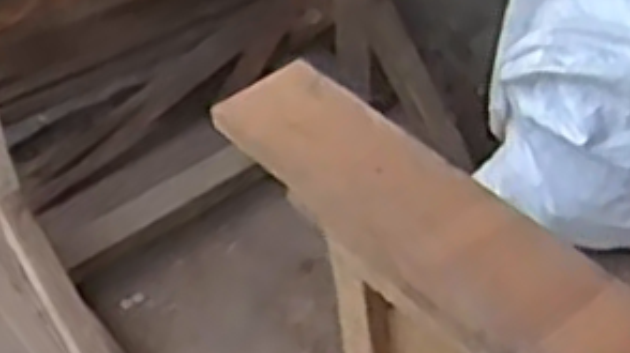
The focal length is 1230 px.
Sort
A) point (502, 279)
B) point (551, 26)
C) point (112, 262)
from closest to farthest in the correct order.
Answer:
point (502, 279), point (551, 26), point (112, 262)

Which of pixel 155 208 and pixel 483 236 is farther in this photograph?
pixel 155 208

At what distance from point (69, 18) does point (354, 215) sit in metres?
1.197

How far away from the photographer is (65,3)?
2094 millimetres

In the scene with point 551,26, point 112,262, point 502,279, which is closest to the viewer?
point 502,279

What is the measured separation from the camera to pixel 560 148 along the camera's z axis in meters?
1.875

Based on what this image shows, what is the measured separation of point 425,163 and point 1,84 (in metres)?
1.228

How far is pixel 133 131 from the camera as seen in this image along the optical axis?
2.238 metres

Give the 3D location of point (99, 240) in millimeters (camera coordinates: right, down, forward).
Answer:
(-392, 117, 2257)

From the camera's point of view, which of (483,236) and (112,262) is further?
(112,262)

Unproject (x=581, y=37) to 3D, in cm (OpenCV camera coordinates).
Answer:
(39.2, -20.5, 179.3)

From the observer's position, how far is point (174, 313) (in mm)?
1971

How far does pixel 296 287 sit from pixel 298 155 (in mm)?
949

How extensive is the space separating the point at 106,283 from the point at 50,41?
0.425m

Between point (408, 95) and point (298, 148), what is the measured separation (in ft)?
3.266

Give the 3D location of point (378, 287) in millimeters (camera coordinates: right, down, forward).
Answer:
(56, 98, 1081)

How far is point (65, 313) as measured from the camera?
1.804 m

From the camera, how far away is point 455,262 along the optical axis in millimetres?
940

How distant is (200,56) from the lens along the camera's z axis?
2.206m

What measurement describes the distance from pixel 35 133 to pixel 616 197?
101.4 centimetres

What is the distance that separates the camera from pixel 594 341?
910mm

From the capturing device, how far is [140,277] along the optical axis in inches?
82.31

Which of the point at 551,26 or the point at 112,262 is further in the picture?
the point at 112,262
